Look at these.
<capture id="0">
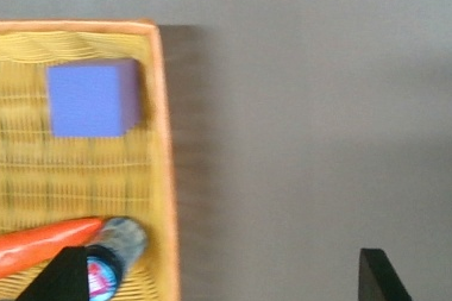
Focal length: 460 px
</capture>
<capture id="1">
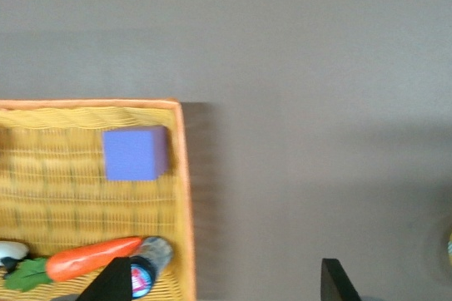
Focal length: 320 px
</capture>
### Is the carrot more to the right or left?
left

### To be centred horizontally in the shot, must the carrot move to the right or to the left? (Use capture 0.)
right

